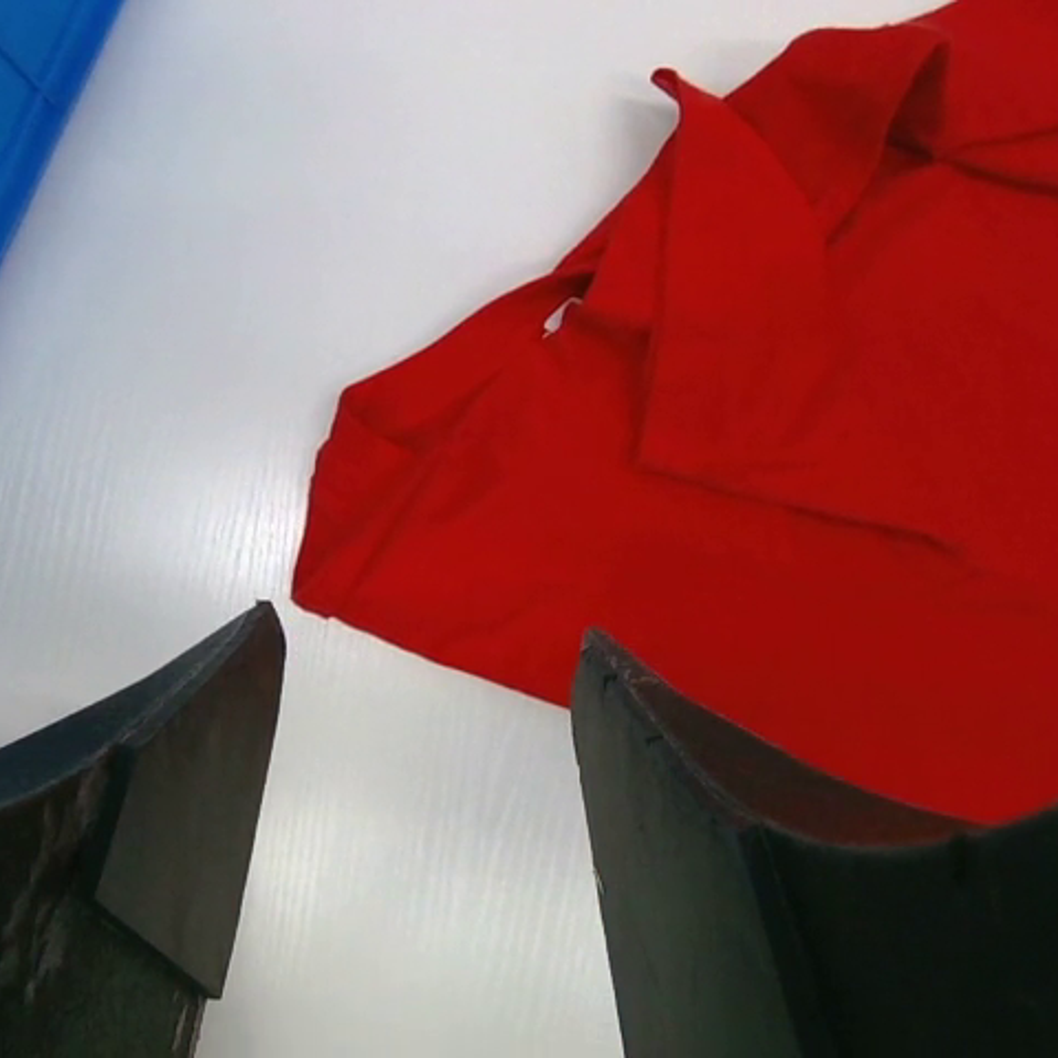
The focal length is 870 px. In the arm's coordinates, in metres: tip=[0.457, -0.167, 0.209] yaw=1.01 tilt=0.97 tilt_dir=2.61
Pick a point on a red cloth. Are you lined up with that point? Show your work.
Red cloth: at (818, 450)
Spot straight below the gripper: (445, 632)
Offset right in the picture ≈ 0.142 m
Offset up in the picture ≈ 0.069 m
Picture right, in the arm's axes = (cos(yaw), sin(yaw)) = (cos(1.01), sin(1.01)) = (0.532, 0.847)
Picture up, in the arm's axes = (-sin(yaw), cos(yaw)) = (-0.847, 0.532)
Move = offset right × picture right + offset up × picture up = 0.142 × (0.532, 0.847) + 0.069 × (-0.847, 0.532) = (0.017, 0.157) m
Goal = tip + move = (0.457, -0.167) + (0.017, 0.157) = (0.474, -0.010) m
Distance to move = √(0.017² + 0.157²) = 0.158 m
Lined up (within 0.02 m)? 0.158 ≥ 0.02, so no
